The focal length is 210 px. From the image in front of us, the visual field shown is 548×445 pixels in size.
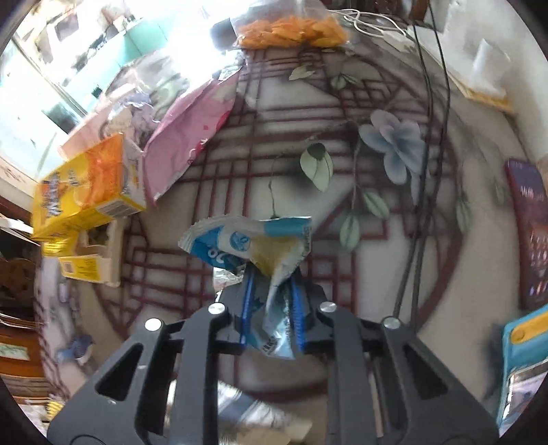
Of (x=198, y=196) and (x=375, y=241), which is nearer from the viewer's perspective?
(x=375, y=241)

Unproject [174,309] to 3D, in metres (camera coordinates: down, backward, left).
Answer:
(0.073, -0.139, 0.076)

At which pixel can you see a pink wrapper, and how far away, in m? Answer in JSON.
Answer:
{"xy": [188, 133], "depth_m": 0.175}

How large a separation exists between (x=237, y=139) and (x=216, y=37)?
1.062 ft

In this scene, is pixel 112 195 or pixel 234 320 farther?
pixel 112 195

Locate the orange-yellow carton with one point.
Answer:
(82, 192)

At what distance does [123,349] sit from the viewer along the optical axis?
4.9 cm

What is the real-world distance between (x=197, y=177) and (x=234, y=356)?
14.7cm

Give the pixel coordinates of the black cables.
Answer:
(423, 196)

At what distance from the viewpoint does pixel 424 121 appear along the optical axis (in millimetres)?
154

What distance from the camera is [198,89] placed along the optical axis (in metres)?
0.171

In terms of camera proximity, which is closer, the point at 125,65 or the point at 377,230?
the point at 377,230

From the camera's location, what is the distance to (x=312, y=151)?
0.533 feet

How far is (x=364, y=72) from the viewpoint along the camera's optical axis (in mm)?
189

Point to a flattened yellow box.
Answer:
(89, 261)

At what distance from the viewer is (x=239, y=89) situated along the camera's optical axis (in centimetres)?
21.0

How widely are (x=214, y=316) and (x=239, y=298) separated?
1.7 cm

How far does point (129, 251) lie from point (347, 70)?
0.305m

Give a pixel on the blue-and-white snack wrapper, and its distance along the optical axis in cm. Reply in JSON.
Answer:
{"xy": [255, 246], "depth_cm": 10.8}

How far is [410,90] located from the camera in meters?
0.170

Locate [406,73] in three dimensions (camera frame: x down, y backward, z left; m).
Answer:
(-0.178, -0.181, -0.168)

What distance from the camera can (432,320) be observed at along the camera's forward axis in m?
0.102

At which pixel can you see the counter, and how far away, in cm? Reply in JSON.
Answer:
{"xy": [376, 274], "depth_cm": 12.3}
